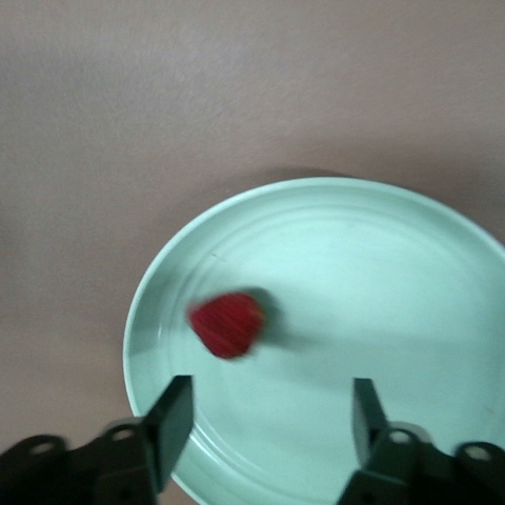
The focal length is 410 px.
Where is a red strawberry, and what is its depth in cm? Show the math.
Pixel: (227, 321)
Edges: (200, 337), (262, 311)
Apparent size = √((262 - 200)² + (337 - 311)²) = 67 px
True size ≈ 3.0 cm
Distance from the camera = focal length · true size / apparent size = 410 · 3.0 / 67 = 18.4 cm
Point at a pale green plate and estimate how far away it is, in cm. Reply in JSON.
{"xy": [391, 289], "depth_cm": 19.0}
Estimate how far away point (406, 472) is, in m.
0.095
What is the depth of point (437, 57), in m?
0.165
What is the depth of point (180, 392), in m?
0.146
